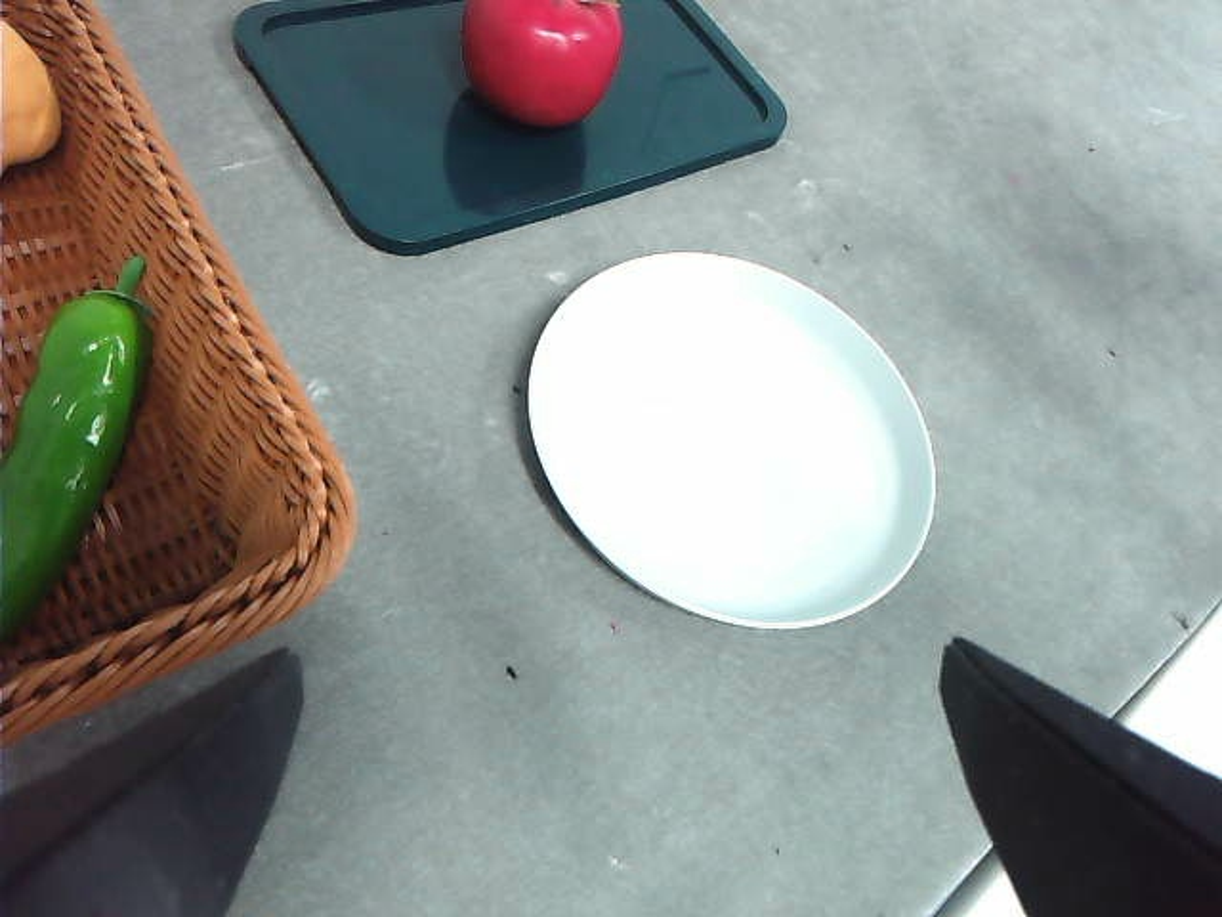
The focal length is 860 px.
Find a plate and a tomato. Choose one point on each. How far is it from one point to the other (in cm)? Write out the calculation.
Plate: at (732, 438), depth ≈ 38.9 cm
Tomato: at (541, 54), depth ≈ 40.5 cm
Difference in the image plane ≈ 19.9 cm
Depth difference = 40.5 - 38.9 = 1.6 cm
Distance = sqrt(difference in the image plane^2 + depth difference^2) = sqrt(19.9^2 + 1.6^2) = 20.0 cm
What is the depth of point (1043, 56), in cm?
64.2
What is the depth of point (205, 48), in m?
0.421
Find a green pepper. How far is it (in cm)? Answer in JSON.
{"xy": [65, 430], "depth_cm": 27.4}
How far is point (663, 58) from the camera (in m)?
0.510
